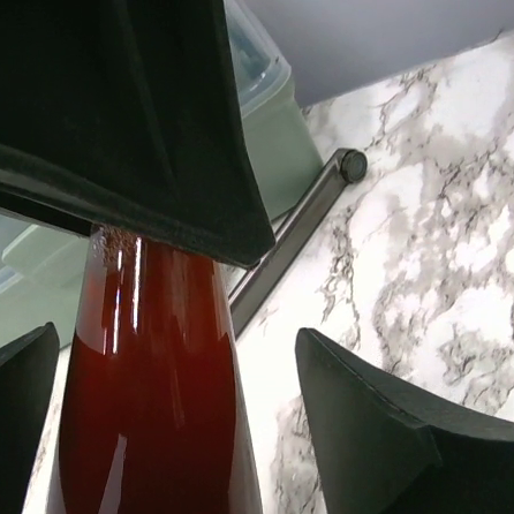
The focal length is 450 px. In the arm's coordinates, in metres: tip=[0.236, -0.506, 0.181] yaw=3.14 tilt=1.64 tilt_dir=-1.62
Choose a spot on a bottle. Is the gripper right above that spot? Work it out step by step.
Bottle: at (155, 475)
Where the gripper would land: (175, 339)
Gap right in the picture ≈ 0.001 m
Gap up in the picture ≈ -0.047 m
Picture right, in the arm's axes = (cos(yaw), sin(yaw)) = (cos(3.14), sin(3.14)) = (-1.000, 0.002)
Picture up, in the arm's axes = (-sin(yaw), cos(yaw)) = (-0.002, -1.000)
Move = gap right · picture right + gap up · picture up = 0.001 · (-1.000, 0.002) + (-0.047) · (-0.002, -1.000) = (-0.001, 0.047) m
Target = tip + move = (0.236, -0.506) + (-0.001, 0.047) = (0.235, -0.459) m
Length of the move = √((-0.001)² + 0.047²) = 0.047 m
Lined up (within 0.02 m)? 0.047 ≥ 0.02, so no
